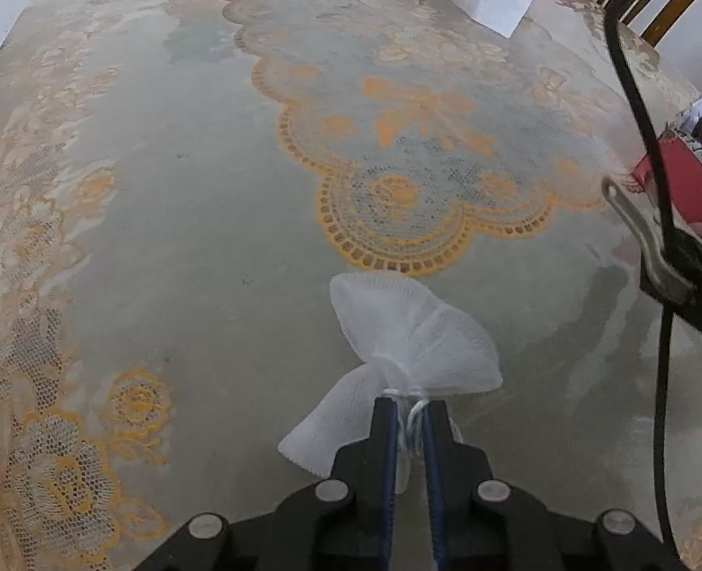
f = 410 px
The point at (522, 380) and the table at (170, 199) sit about 176 mm from each other.
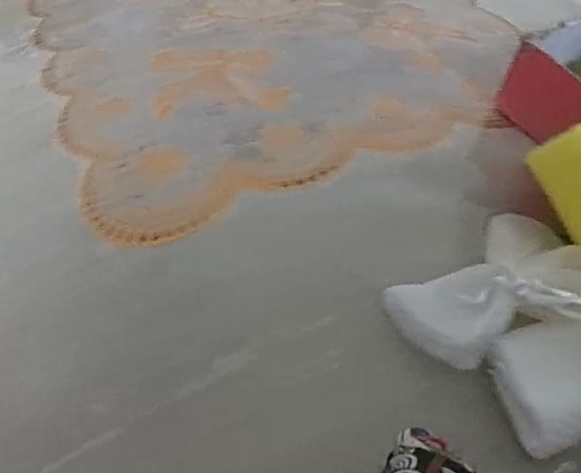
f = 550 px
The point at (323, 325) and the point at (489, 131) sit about 149 mm from each other.
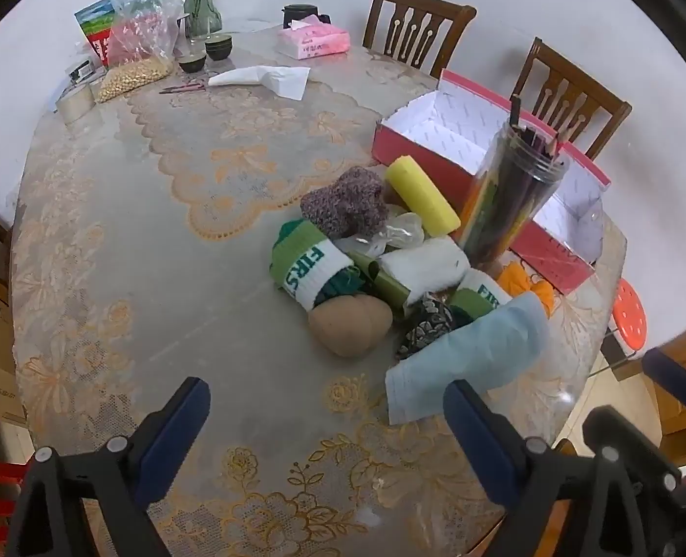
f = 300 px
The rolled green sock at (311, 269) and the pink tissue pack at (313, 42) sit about 564 mm from each other.
